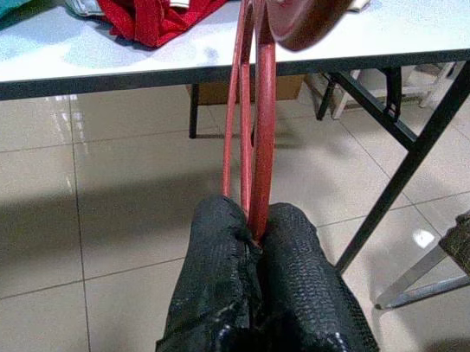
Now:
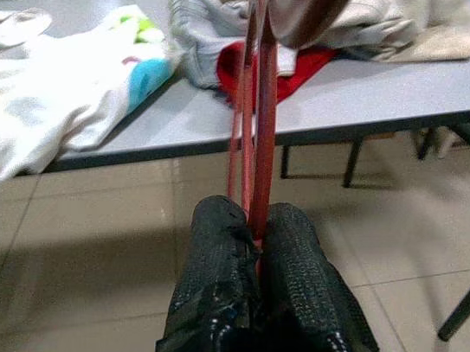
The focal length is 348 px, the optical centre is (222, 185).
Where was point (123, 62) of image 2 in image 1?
out of view
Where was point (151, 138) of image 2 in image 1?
[11, 71]
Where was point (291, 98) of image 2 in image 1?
[187, 34]
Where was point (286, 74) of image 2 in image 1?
[179, 7]
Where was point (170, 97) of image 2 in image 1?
[41, 25]
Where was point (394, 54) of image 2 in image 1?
out of view
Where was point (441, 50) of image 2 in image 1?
out of view
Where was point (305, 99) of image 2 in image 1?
[206, 36]
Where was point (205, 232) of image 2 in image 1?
on the gripper
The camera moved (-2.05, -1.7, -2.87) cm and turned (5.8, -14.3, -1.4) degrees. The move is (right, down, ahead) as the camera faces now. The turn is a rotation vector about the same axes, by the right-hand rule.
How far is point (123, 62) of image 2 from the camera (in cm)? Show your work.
Same point in image 1: out of view, so can't triangulate
Estimated depth ≈ 34.9 cm
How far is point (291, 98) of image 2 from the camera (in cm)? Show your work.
Same point in image 1: (187, 34)
Lens distortion: small
With the camera's turn undone = (187, 34) rotated by (-5.8, 14.3, 1.4) degrees = (277, 74)
Parallax in y = 74 − 98 = -24 px
Pixels from centre = 74 − 185 = -111 px
Depth = (focal length × move down − pixels from centre × move ahead) / parallax = (348 × (-1.7) − (-111) × (-2.87)) / (-24) = (-591.6 − 318.57) / (-24) = -910.17 / (-24) = 37.9 cm
